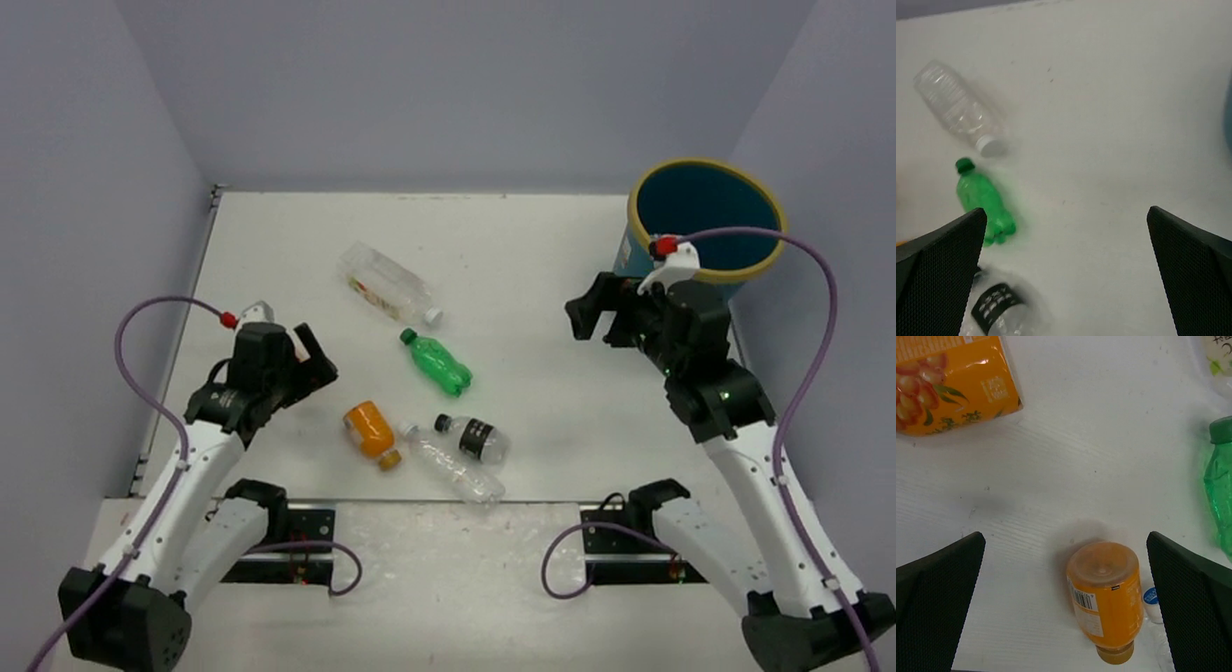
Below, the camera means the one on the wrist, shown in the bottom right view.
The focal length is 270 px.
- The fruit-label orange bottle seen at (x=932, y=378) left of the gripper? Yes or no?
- yes
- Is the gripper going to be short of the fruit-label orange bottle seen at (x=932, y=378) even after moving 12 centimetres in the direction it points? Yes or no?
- no
